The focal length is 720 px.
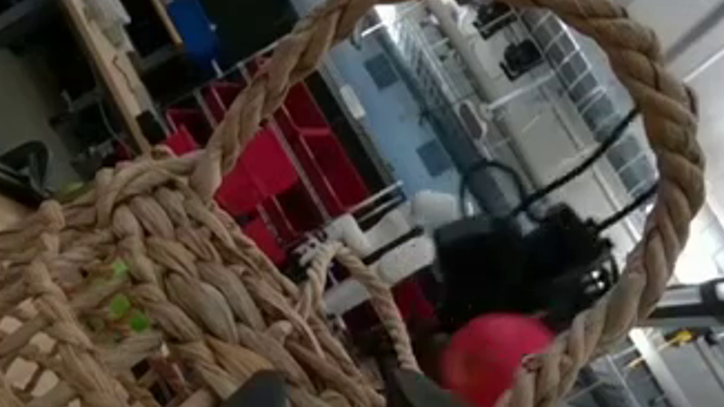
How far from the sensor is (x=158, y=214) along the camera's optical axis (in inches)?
8.12

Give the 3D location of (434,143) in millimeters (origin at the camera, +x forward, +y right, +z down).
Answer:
(4373, 409, -343)

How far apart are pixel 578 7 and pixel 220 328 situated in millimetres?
118

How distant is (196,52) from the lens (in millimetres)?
3489

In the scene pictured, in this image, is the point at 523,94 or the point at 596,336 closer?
the point at 596,336

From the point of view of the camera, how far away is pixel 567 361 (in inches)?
7.20

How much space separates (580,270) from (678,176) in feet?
1.273

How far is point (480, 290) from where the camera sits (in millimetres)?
577

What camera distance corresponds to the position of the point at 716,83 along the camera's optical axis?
10.300 feet

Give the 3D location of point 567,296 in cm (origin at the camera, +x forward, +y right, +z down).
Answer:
(55.7, 15.3, 7.1)

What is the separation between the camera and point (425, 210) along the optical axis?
89.82 inches

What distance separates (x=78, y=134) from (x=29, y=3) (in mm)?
1119

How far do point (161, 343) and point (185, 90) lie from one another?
351.5 cm

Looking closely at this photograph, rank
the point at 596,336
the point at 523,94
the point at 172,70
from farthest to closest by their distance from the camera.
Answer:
the point at 523,94 → the point at 172,70 → the point at 596,336

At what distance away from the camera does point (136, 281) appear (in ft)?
0.601

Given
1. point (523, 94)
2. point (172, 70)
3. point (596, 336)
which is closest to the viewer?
point (596, 336)

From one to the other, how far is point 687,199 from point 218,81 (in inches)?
137.61

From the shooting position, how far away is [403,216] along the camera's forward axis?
2.305 m

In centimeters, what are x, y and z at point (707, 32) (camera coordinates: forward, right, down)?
(306.5, 134.1, -65.9)

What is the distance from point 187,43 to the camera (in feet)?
11.469

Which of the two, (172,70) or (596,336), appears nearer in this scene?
(596,336)

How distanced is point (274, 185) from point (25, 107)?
1.527 meters
